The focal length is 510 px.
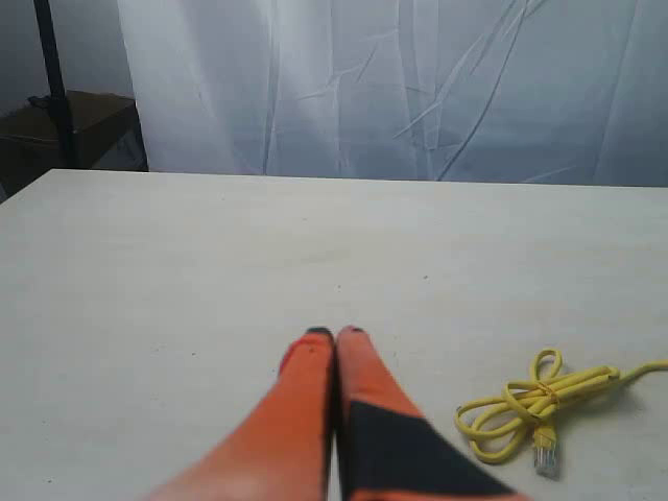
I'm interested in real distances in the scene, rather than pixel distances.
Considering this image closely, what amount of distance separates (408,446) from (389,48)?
75.7 centimetres

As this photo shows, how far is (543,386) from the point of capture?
33.7cm

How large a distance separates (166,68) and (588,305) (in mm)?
656

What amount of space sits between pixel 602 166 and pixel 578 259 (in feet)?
1.242

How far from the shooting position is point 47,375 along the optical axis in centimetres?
37.9

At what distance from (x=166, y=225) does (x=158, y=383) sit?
0.800 feet

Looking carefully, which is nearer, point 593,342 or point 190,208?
point 593,342

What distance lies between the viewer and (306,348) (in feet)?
0.339

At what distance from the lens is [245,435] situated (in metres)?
0.073

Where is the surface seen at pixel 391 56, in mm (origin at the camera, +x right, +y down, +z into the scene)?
(89, -255, 770)

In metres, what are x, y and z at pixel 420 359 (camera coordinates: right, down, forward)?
(0.067, 0.101, 0.395)

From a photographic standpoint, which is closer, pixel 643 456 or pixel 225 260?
pixel 643 456

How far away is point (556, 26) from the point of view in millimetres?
739

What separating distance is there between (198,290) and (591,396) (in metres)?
0.324

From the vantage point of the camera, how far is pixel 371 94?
796 mm

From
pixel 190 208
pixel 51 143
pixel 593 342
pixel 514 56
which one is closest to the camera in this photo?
pixel 593 342

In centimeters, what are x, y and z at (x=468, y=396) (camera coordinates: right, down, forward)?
(9.6, 11.9, 36.4)

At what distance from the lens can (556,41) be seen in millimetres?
748

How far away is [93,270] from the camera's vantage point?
19.61 inches

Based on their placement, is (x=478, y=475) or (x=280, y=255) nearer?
(x=478, y=475)

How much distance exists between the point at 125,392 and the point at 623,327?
39.4cm

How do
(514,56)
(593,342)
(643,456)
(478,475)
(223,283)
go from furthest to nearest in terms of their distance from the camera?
(514,56) > (223,283) > (593,342) > (643,456) > (478,475)

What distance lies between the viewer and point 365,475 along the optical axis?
0.064 meters
